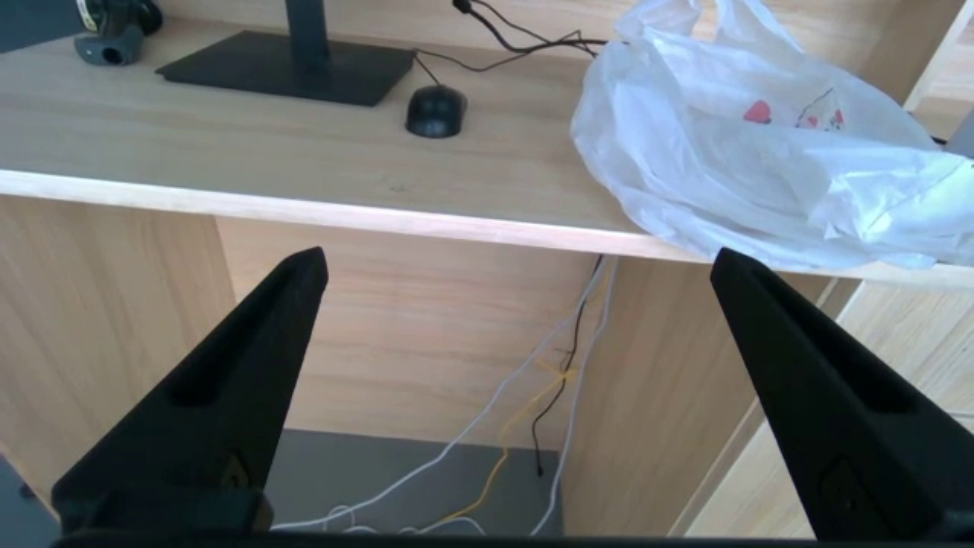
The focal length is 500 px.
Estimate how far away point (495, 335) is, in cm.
99.4
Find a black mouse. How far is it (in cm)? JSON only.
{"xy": [437, 104], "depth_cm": 41.9}
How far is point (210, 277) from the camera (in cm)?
85.4
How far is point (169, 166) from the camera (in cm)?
33.8
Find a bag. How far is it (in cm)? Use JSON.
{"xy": [758, 157], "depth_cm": 24.7}
